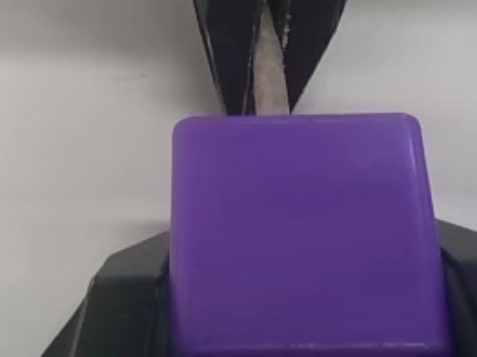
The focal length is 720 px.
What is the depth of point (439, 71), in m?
0.127
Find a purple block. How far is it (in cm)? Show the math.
Pixel: (306, 259)
Edge pixels: (170, 272), (441, 268)
Size in the image = √((441 - 170)² + (272 - 268)²) = 271 px
Actual size ≈ 2.8 cm
Distance = focal length × actual size / size in the image = 720 × 2.8 / 271 = 7.4 cm
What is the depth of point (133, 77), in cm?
12.0
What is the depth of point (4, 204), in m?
0.107
